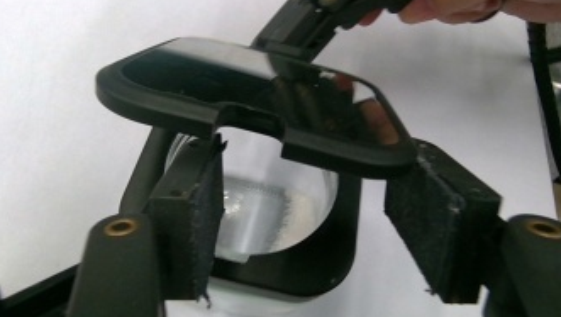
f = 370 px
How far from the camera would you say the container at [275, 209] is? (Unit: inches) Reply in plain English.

In camera coordinates, the container at [275, 209] has a depth of 8.1 inches.

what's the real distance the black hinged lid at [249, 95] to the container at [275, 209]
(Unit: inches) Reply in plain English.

The direct distance between the black hinged lid at [249, 95] and the container at [275, 209] works out to 4.9 inches.

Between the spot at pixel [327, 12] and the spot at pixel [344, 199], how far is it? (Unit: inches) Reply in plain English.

Between the spot at pixel [344, 199] and the spot at pixel [327, 12], the distance is 3.8 inches.

